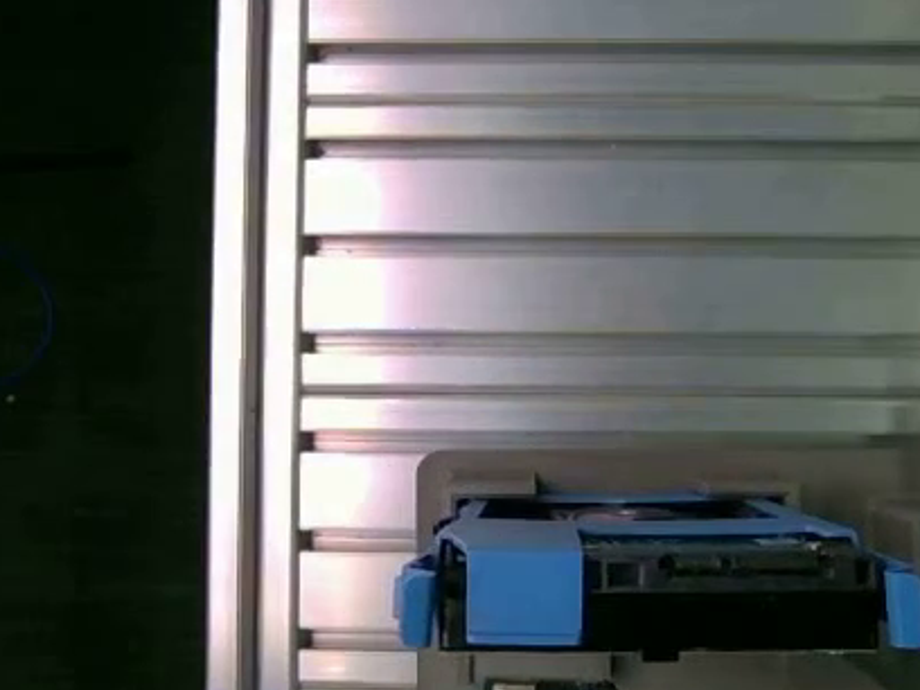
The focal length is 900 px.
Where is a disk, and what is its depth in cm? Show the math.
Position in the image: (661, 587)
Endpoints: (400, 577), (918, 577)
Span in pixels = 918 - 400 = 518 px
Actual span ≈ 11.3 cm
Distance from the camera = focal length · actual span / span in pixels = 900 · 11.3 / 518 = 19.6 cm
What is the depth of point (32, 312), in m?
1.168
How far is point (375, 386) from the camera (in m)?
0.362
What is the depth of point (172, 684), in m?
1.145
